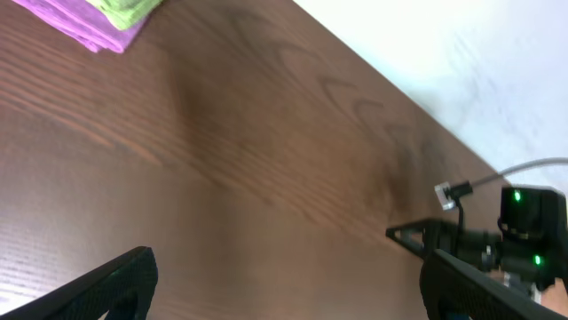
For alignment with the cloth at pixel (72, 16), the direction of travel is left.
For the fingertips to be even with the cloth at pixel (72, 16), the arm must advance 11.0 in.
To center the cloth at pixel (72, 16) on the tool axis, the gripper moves 9.2 in to the left and 3.0 in up.
